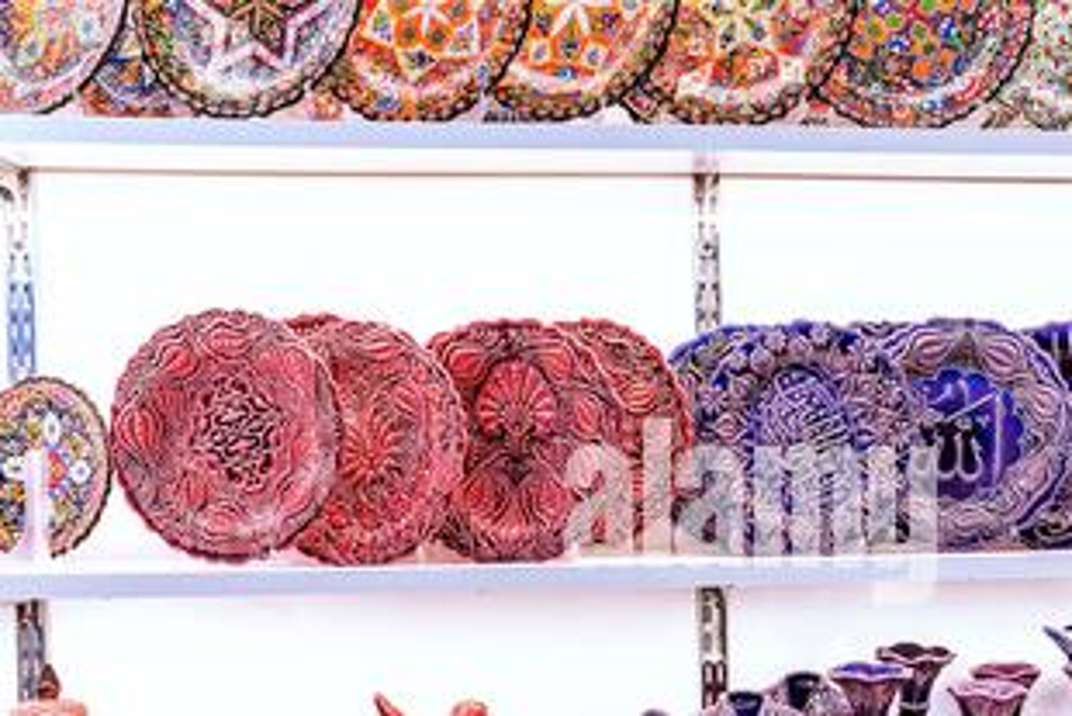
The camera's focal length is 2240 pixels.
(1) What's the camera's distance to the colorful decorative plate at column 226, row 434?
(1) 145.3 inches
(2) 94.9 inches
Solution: (2) 94.9 inches
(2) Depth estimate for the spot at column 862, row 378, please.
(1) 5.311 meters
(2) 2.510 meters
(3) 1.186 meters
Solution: (2) 2.510 meters
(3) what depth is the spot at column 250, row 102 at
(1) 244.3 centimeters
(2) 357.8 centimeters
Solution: (1) 244.3 centimeters
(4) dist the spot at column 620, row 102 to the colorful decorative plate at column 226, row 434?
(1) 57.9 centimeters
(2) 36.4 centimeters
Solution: (1) 57.9 centimeters
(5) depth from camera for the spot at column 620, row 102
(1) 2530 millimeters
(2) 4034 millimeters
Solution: (1) 2530 millimeters
